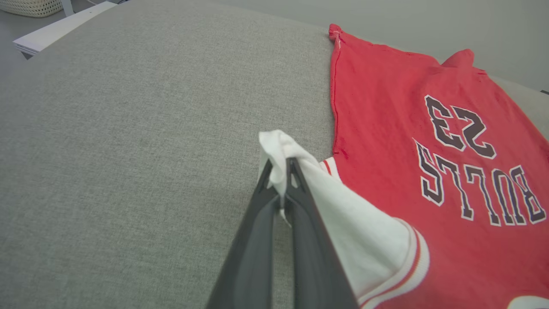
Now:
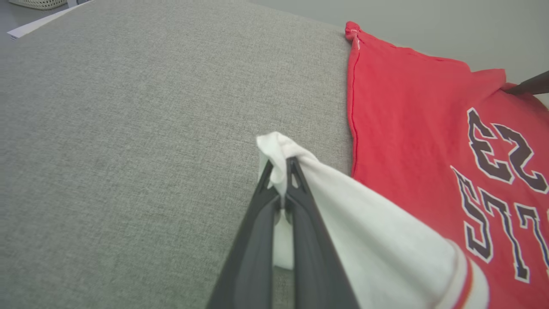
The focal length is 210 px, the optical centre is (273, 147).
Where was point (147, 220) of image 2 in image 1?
[185, 180]
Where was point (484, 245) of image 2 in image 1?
[436, 193]
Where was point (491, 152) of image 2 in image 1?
[447, 128]
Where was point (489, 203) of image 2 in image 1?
[442, 165]
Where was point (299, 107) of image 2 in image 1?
[292, 96]
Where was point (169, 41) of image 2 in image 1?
[182, 46]
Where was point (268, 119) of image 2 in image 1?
[268, 107]
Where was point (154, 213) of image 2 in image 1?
[190, 175]
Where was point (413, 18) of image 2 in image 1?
[391, 16]
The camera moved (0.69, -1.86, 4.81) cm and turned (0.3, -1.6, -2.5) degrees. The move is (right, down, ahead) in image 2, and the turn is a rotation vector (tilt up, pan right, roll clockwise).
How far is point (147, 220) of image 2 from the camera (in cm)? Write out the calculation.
In image 1: (185, 180)
Lens distortion: small
With the camera's turn undone = (185, 180) rotated by (-0.3, 1.6, 2.5) degrees = (190, 177)
Disparity in x = 190 - 147 = 43 px
Pixels from centre = 190 - 273 = -83 px
Depth = (focal length * move right - pixels from centre * move ahead) / disparity = (210 * 0.69 - (-83) * 4.81) / 43 = (144.9 - (-399.23)) / 43 = 544.13 / 43 = 12.7 cm
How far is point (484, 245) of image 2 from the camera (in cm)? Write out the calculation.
In image 1: (436, 193)
Lens distortion: too large to triangulate
Depth by eye ~ 14.2 cm
